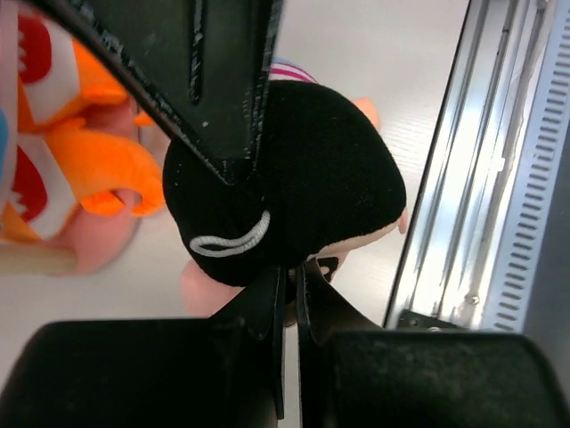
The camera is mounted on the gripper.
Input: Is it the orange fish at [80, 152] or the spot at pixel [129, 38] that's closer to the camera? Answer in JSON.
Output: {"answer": "spot at pixel [129, 38]"}
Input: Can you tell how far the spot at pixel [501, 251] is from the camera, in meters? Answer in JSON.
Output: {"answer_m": 0.369}
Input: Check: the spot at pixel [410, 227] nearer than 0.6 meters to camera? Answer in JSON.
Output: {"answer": true}
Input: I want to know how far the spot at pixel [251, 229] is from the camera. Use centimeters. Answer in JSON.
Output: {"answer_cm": 12.3}
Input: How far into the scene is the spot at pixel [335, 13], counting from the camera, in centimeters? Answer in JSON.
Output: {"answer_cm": 43.4}
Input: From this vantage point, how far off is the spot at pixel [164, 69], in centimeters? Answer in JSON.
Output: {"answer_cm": 9.5}
